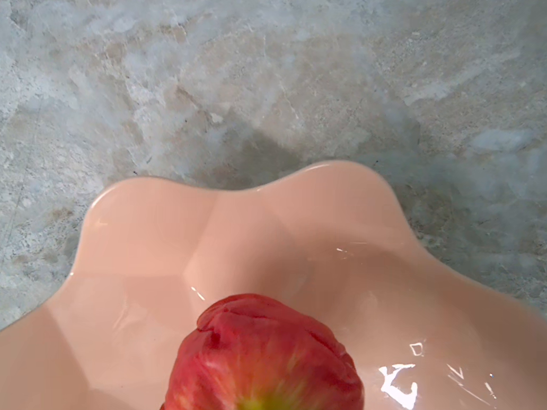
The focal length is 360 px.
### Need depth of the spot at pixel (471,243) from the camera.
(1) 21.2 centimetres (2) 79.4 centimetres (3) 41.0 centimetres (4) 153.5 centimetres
1

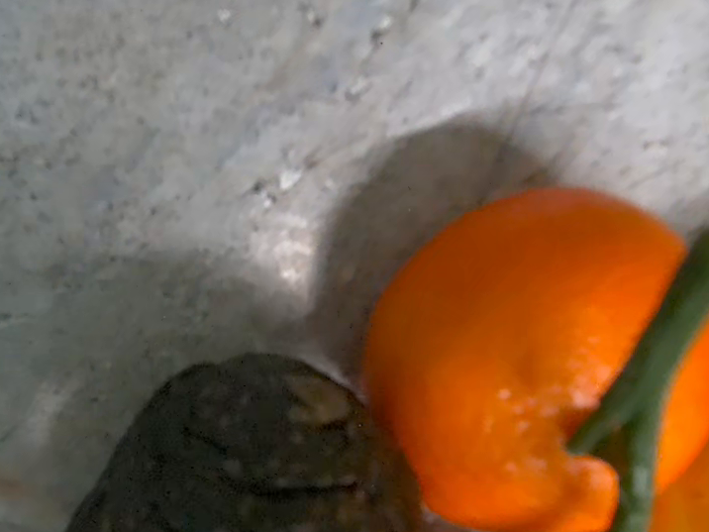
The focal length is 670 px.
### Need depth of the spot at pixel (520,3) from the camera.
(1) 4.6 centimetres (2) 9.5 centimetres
2

